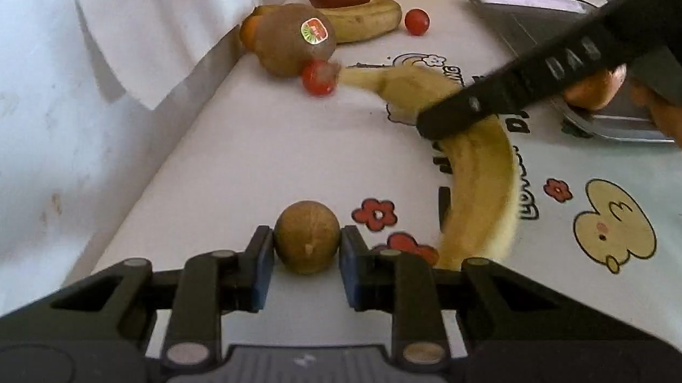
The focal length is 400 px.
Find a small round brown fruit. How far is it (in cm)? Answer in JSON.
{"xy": [305, 237], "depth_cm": 14.6}
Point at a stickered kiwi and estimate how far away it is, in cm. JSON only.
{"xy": [291, 41], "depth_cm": 27.4}
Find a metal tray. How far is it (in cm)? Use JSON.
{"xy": [535, 8], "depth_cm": 44.1}
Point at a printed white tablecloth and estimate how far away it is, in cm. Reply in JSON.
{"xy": [248, 154], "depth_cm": 23.0}
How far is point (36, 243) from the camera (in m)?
0.132
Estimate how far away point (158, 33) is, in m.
0.197
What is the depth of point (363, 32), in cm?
34.3
